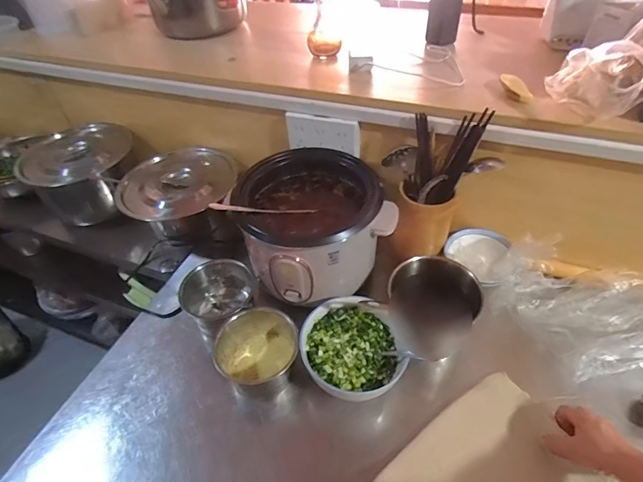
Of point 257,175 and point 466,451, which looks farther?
point 257,175

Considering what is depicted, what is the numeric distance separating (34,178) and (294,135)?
0.587 m

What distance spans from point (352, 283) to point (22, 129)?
1.049 m

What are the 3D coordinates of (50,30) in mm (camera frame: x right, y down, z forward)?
(-715, -555, 1044)

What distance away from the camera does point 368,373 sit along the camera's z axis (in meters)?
0.618

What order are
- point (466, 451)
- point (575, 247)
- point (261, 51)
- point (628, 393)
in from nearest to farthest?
point (466, 451), point (628, 393), point (575, 247), point (261, 51)

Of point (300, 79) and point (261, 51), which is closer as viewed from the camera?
point (300, 79)

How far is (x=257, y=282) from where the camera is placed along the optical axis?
0.766m

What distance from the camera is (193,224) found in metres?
0.891

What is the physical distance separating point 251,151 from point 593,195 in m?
0.696

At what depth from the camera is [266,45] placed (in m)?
1.004

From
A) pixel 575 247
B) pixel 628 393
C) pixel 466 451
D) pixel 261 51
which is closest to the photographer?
pixel 466 451

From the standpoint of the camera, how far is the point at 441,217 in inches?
28.83

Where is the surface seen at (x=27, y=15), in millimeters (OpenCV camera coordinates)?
(-753, -577, 1016)

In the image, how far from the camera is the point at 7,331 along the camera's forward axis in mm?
1567

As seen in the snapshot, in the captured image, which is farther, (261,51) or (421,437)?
(261,51)

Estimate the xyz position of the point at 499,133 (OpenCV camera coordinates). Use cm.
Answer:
(29.6, -17.8, 65.7)

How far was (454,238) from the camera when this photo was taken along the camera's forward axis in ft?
2.600

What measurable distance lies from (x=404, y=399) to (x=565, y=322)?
31.4 cm

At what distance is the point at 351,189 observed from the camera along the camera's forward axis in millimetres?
752

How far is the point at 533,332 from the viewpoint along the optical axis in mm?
714

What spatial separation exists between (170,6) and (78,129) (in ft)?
1.179

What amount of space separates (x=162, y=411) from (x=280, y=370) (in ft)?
0.655
